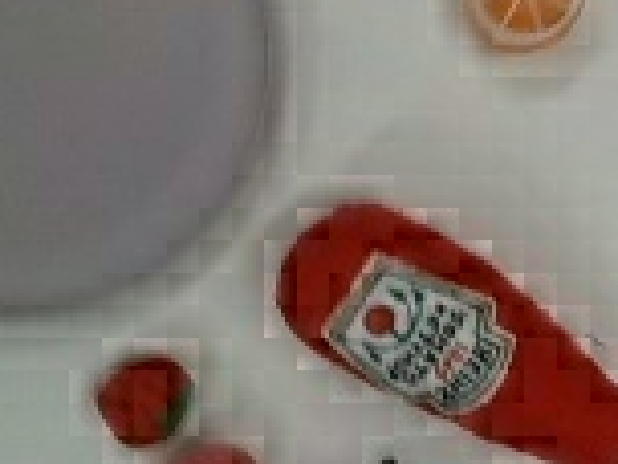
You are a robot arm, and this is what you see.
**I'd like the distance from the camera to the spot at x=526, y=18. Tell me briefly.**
Its depth is about 57.3 centimeters.

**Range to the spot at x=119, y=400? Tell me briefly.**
Somewhere near 57.6 centimeters.

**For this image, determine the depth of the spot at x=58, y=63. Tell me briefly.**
Approximately 57.2 centimeters.

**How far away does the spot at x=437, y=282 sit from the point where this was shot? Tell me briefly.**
Around 55.0 centimeters.

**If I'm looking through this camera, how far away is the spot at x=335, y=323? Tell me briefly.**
54.9 centimeters or so.

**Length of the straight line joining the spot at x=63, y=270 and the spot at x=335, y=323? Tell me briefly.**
approx 12.7 centimeters

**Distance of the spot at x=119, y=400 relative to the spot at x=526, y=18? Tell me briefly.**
Around 25.3 centimeters.

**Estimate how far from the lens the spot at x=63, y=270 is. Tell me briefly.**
Roughly 58.0 centimeters from the viewpoint.

